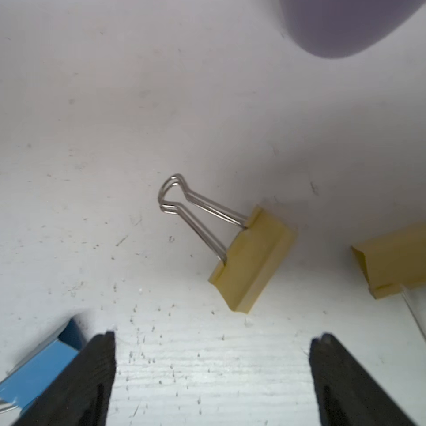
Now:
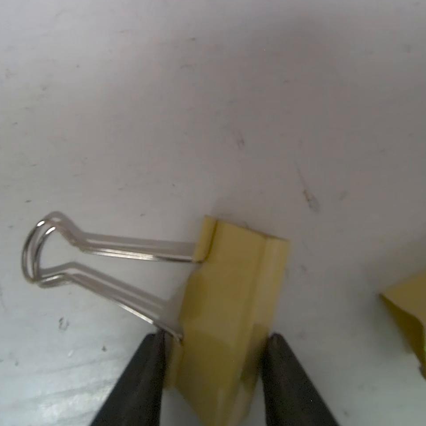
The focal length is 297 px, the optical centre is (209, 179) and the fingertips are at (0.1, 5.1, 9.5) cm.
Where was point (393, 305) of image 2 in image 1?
[355, 250]
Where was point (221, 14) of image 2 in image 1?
[271, 78]
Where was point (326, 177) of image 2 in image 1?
[325, 177]
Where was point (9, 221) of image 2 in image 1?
[148, 182]
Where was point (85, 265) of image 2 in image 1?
[187, 208]
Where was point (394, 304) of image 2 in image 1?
[356, 249]
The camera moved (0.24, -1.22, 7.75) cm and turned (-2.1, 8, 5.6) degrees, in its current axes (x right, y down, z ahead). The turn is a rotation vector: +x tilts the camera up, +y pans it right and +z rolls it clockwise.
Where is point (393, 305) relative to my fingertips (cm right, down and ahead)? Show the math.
Same point in image 1: (355, 250)
Lens distortion: small
With the camera's turn undone = (355, 250) rotated by (2.1, -8, -5.6) degrees = (311, 223)
Parallax in x = 311 − 393 = -82 px
Pixels from centre = 311 − 209 = 102 px
Depth = (focal length × move right − pixels from centre × move ahead) ÷ parallax = (297 × 0.24 − 102 × 7.75) ÷ (-82) = (71.28 − 790.5) ÷ (-82) = -719.22 ÷ (-82) = 8.8 cm
Right of the camera ≈ 5.4 cm
Down from the camera ≈ 3.5 cm
Offset = (right, down, depth) − fingertips = (5.4, 3.5, 8.8) − (0.1, 5.1, 9.5) = (5.3, -1.6, -0.7) cm
Would closing now pinch that exact spot? no
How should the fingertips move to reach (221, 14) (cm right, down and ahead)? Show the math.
Same point in image 1: (271, 78)
Lens distortion: small
With the camera's turn undone = (271, 78) rotated by (2.1, -8, -5.6) degrees = (219, 64)
Parallax in y = 64 − 14 = 50 px
Pixels from centre = 64 − 179 = -115 px
Depth = (focal length × move down − pixels from centre × move ahead) ÷ parallax = (297 × (-1.22) − (-115) × 7.75) ÷ 50 = (-362.34 − (-891.25)) ÷ 50 = 528.91 ÷ 50 = 10.6 cm
Right of the camera ≈ 0.4 cm
Down from the camera ≈ -5.5 cm
Offset = (right, down, depth) − fingertips = (0.4, -5.5, 10.6) − (0.1, 5.1, 9.5) = (0.3, -10.6, 1.1) cm
Would closing now pinch that exact spot? no
